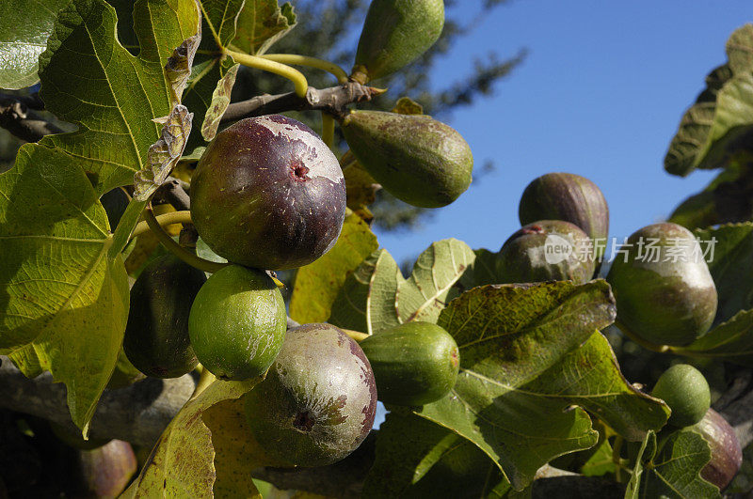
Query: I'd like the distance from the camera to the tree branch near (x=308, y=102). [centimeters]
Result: 37.0
